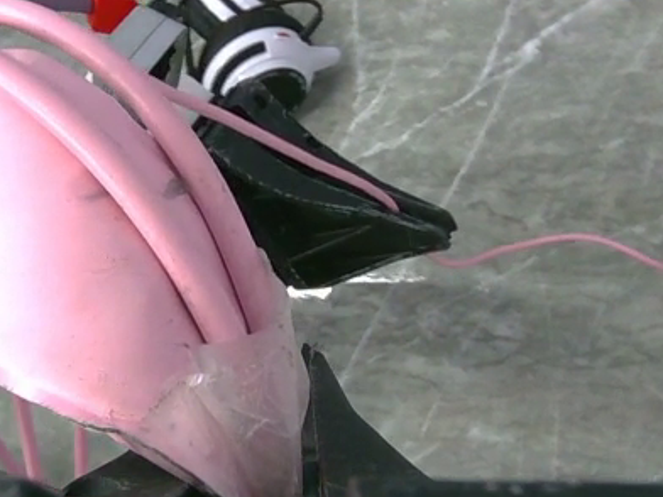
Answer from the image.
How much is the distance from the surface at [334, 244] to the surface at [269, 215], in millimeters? 37
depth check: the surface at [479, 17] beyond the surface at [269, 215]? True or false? true
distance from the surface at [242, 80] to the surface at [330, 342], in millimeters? 223
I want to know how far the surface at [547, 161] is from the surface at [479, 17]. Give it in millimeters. 140
